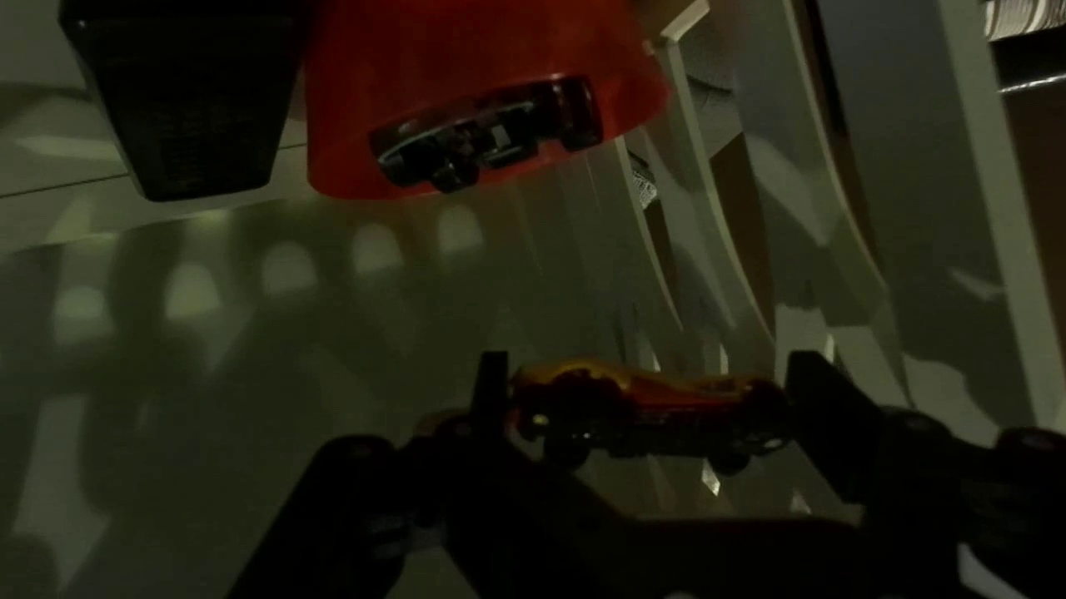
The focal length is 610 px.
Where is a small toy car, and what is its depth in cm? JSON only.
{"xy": [649, 416], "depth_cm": 14.4}
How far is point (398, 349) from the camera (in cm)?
31.4
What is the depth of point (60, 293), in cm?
26.8
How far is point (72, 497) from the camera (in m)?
0.27
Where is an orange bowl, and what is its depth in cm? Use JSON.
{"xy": [467, 42], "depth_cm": 14.9}
